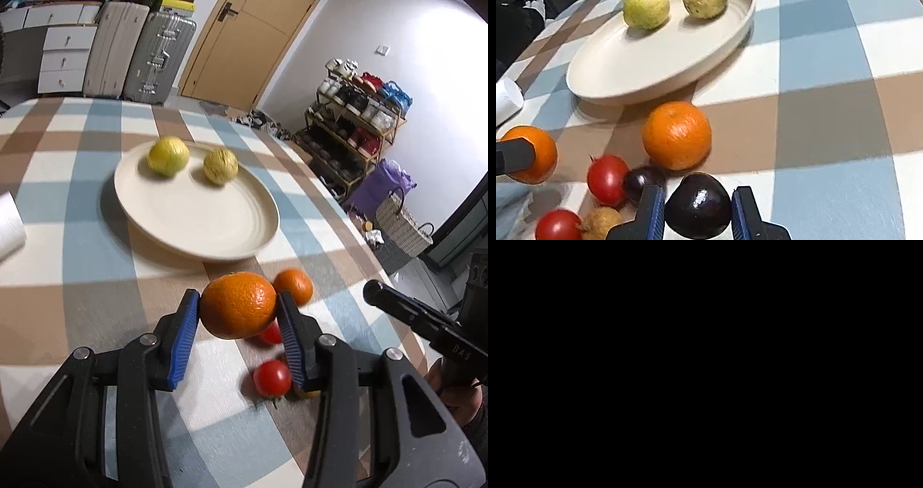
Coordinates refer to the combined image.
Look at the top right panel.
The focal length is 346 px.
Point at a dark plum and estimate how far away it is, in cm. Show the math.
Pixel: (698, 211)
Edges: (681, 235), (719, 182)
Size in the image = √((719 - 681)² + (235 - 182)²) = 65 px
Real size ≈ 2.4 cm
Distance from the camera = focal length × real size / size in the image = 346 × 2.4 / 65 = 12.8 cm
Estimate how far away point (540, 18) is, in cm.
88.3
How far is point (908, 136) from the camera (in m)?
0.161
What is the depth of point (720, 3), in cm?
32.1
